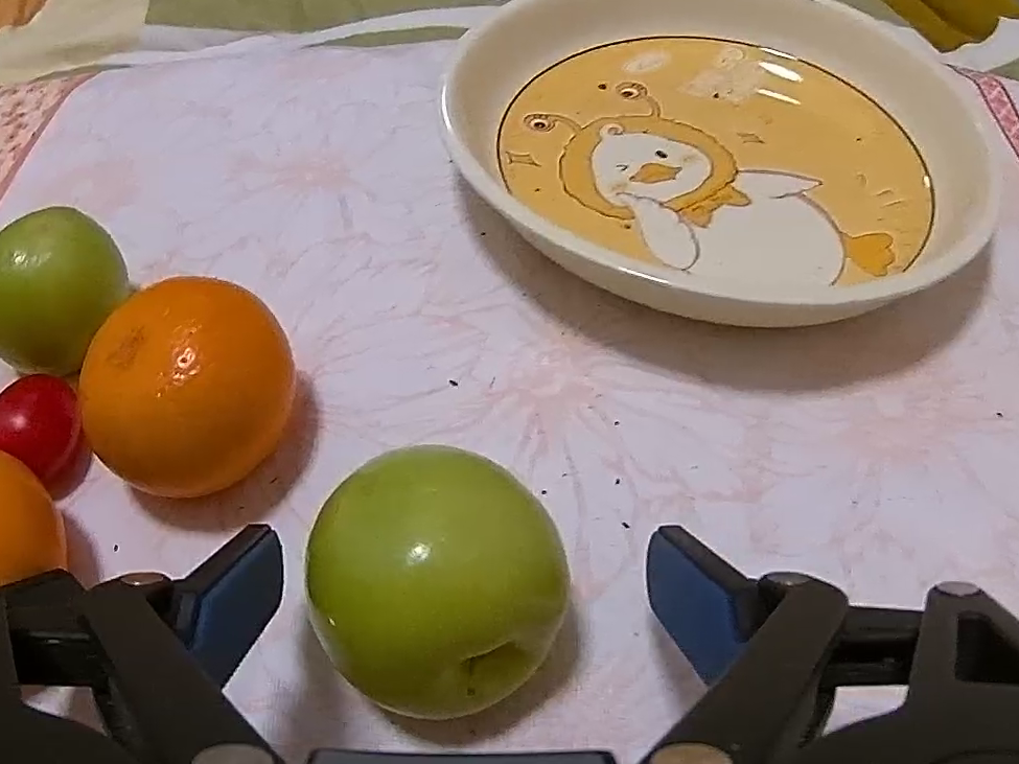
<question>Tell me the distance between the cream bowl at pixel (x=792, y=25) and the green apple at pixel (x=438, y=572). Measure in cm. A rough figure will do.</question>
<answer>roughly 28 centimetres</answer>
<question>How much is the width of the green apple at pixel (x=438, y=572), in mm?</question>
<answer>53 millimetres, roughly.</answer>
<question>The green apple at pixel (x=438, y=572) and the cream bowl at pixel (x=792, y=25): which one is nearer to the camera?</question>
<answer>The green apple is the nearer one.</answer>
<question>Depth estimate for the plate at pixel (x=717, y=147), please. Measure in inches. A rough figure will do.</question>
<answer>Depth: 10 inches.</answer>
